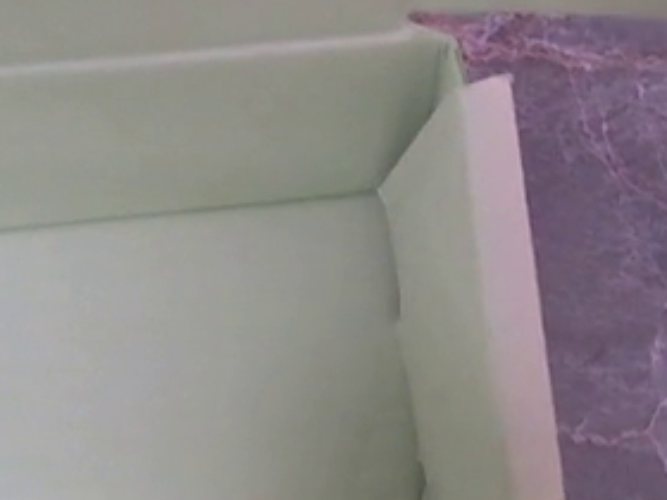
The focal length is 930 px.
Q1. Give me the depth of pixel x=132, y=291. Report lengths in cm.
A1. Roughly 12.1 cm.

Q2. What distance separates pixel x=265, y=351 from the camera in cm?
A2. About 12.0 cm from the camera.

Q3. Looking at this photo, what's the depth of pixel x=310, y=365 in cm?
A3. Its depth is about 11.9 cm.

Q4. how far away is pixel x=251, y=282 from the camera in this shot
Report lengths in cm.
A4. It's about 12.1 cm away.

